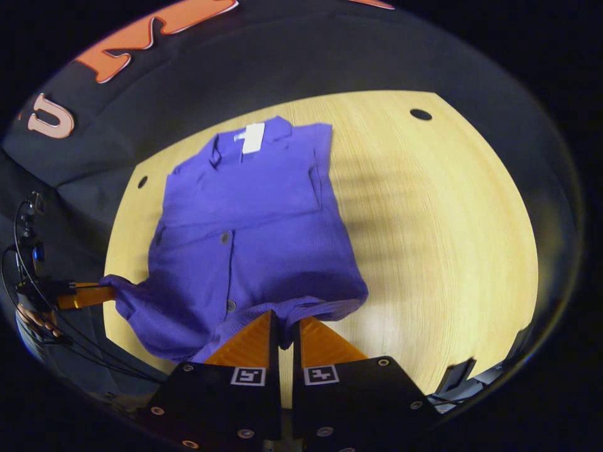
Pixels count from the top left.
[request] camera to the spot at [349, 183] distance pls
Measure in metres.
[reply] 0.316
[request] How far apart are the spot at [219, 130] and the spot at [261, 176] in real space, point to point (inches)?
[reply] 11.8
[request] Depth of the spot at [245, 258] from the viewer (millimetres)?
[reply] 286
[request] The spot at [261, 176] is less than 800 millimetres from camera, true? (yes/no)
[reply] yes
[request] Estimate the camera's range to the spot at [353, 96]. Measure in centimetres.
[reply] 41.8
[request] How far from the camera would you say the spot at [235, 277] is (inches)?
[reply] 10.8
